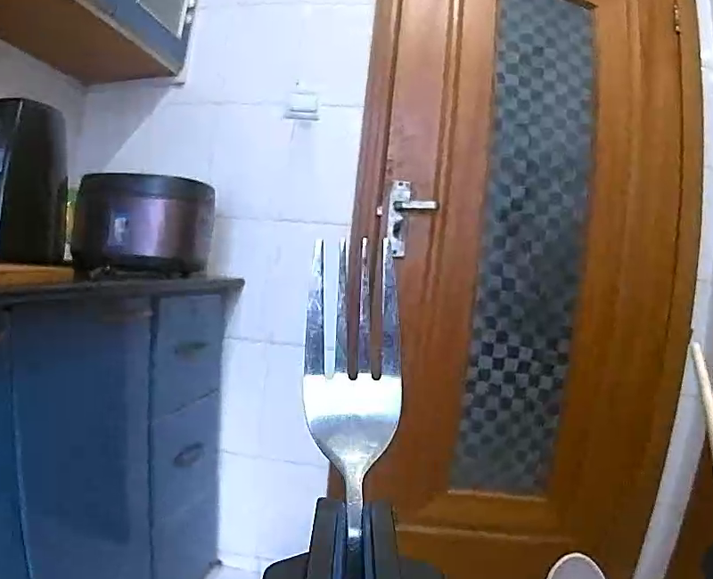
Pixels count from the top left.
**Question:** what depth is the point at (x=457, y=217) at
Use a full sentence.
**Answer:** As far as I can tell, the point at (x=457, y=217) is 1.26 m from the camera.

**Question:** How far does the point at (x=534, y=426) lie from the point of view of this shot? Use a full sentence.
**Answer:** Seen from the camera, the point at (x=534, y=426) lies at a depth of 1.26 m.

**Question:** Looking at this photo, what's the depth of the point at (x=452, y=32)? Use a full sentence.
**Answer:** The camera is separated from the point at (x=452, y=32) by 1.25 m.

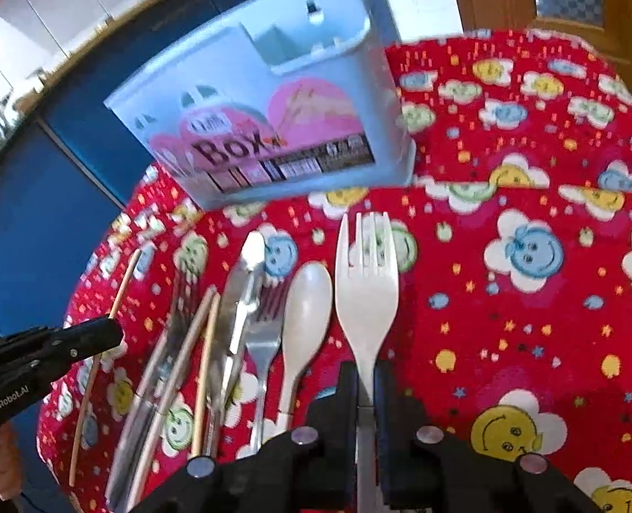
**Question:** what depth is the point at (x=542, y=27) at
Use a full sentence.
**Answer:** As far as I can tell, the point at (x=542, y=27) is 0.80 m from the camera.

**Question:** How far does the point at (x=522, y=168) lie from the point of view of this shot? Use a full sentence.
**Answer:** Seen from the camera, the point at (x=522, y=168) lies at a depth of 0.18 m.

**Question:** Looking at this photo, what's the depth of the point at (x=503, y=482)? Use a full sentence.
**Answer:** The camera is separated from the point at (x=503, y=482) by 0.05 m.

